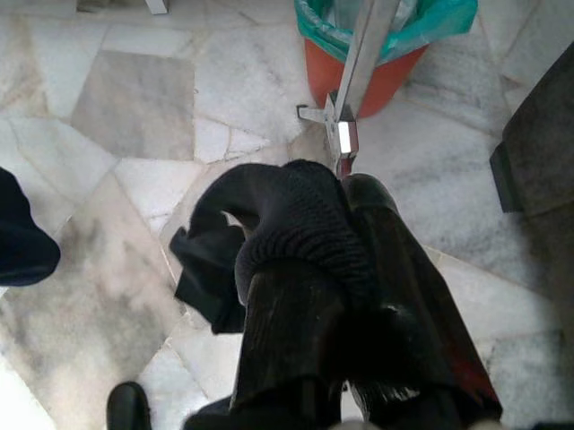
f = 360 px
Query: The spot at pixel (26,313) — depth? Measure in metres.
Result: 0.672 m.
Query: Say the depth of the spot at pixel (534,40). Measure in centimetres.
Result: 84.4 cm.
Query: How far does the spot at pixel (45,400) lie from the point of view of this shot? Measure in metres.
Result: 0.637 m.
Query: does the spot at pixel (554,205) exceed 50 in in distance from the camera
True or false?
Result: False.
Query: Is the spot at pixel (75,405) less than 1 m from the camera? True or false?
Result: True.
